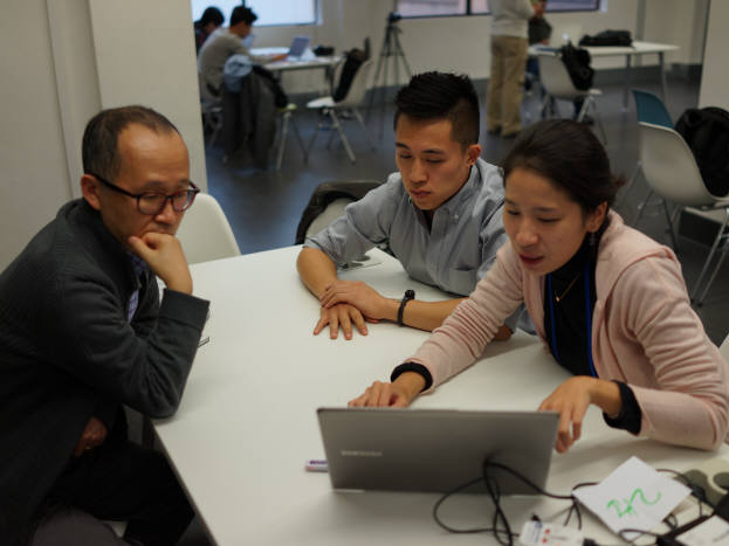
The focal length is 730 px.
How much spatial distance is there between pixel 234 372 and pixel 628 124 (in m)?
7.28

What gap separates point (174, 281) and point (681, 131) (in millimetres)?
3258

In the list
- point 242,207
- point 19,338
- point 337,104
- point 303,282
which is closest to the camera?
point 19,338

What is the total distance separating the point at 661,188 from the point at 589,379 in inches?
116

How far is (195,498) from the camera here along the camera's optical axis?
3.76ft

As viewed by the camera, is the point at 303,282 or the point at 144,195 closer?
the point at 144,195

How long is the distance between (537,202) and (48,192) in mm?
2658

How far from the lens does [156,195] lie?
1372 mm

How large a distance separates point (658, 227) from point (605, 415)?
3845 mm

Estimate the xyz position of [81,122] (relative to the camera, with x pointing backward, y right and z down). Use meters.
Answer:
(-3.20, -1.26, -0.67)

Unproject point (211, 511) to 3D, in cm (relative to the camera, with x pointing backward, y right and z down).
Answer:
(-111, -24, 37)

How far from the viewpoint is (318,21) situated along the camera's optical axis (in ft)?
30.2

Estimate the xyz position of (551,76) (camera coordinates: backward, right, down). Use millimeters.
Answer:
(-6734, 1728, -1815)

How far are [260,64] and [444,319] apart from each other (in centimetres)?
510

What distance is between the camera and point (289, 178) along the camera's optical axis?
6.16 m

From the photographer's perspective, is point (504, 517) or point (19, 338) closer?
point (504, 517)

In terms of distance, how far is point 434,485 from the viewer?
1115mm

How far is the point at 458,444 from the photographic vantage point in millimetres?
1044

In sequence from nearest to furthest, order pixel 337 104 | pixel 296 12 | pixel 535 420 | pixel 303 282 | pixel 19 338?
1. pixel 535 420
2. pixel 19 338
3. pixel 303 282
4. pixel 337 104
5. pixel 296 12

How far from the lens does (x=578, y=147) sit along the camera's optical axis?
126 centimetres

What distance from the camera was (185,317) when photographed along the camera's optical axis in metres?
1.42

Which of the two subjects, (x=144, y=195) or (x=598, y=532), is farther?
(x=144, y=195)

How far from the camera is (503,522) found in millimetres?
1049
